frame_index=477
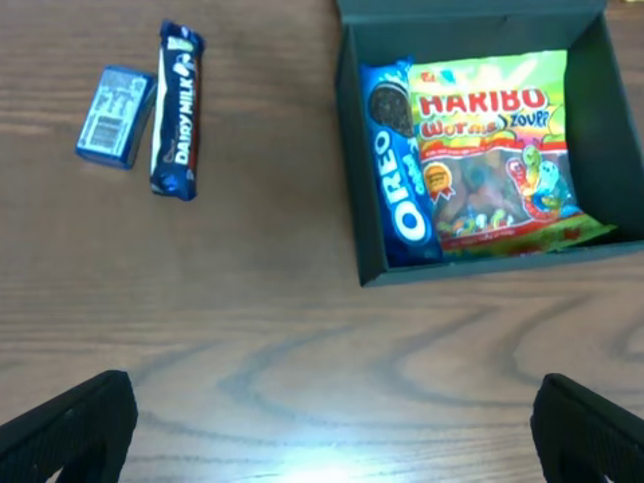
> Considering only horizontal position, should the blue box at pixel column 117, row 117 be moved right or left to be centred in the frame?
right
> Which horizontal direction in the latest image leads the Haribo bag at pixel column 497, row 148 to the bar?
left
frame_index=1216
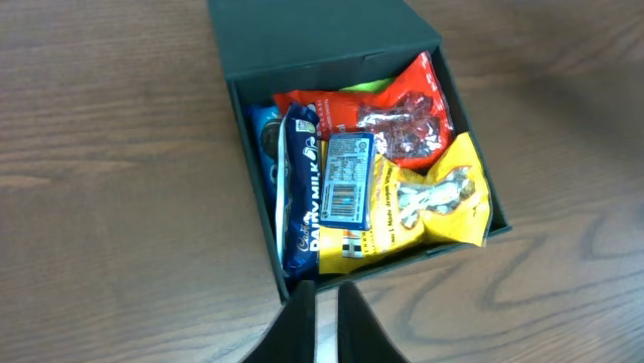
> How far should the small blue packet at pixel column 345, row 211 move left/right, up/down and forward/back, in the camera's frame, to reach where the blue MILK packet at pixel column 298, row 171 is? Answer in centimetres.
3.8 centimetres left, 3.1 centimetres up, 2.0 centimetres forward
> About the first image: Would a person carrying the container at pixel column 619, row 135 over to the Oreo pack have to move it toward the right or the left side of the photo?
left
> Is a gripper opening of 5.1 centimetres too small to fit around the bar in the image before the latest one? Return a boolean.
false
